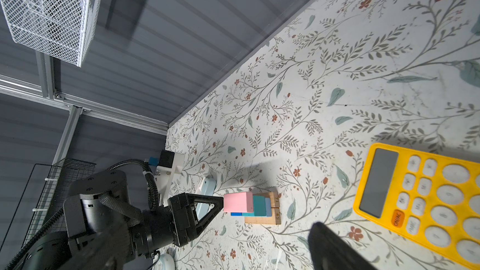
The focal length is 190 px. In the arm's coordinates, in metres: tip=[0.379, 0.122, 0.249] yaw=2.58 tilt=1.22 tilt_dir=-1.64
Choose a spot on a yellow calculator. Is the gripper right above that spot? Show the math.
Yellow calculator: at (425, 194)
Spot straight below the gripper: (374, 232)
Error right in the picture ~ 0.059 m
Error up in the picture ~ 0.030 m
Picture right, in the arm's axes = (cos(yaw), sin(yaw)) = (cos(2.58), sin(2.58)) = (-0.846, 0.533)
Picture up, in the arm's axes = (-sin(yaw), cos(yaw)) = (-0.533, -0.846)
Move = error right * picture right + error up * picture up = 0.059 * (-0.846, 0.533) + 0.030 * (-0.533, -0.846) = (-0.066, 0.006) m
Goal = tip + move = (0.379, 0.122) + (-0.066, 0.006) = (0.313, 0.128) m
Length of the move = sqrt((-0.066)**2 + 0.006**2) = 0.066 m
Lined up (within 0.02 m)? 0.066 >= 0.02, so no
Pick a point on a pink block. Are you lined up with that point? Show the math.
Pink block: at (238, 202)
Spot straight below the gripper: (374, 232)
Error right in the picture ~ -0.155 m
Error up in the picture ~ 0.043 m
Picture right, in the arm's axes = (cos(yaw), sin(yaw)) = (cos(2.58), sin(2.58)) = (-0.846, 0.533)
Picture up, in the arm's axes = (-sin(yaw), cos(yaw)) = (-0.533, -0.846)
Move = error right * picture right + error up * picture up = -0.155 * (-0.846, 0.533) + 0.043 * (-0.533, -0.846) = (0.108, -0.119) m
Goal = tip + move = (0.379, 0.122) + (0.108, -0.119) = (0.487, 0.003) m
Length of the move = sqrt(0.108**2 + (-0.119)**2) = 0.161 m
Lined up (within 0.02 m)? 0.161 >= 0.02, so no
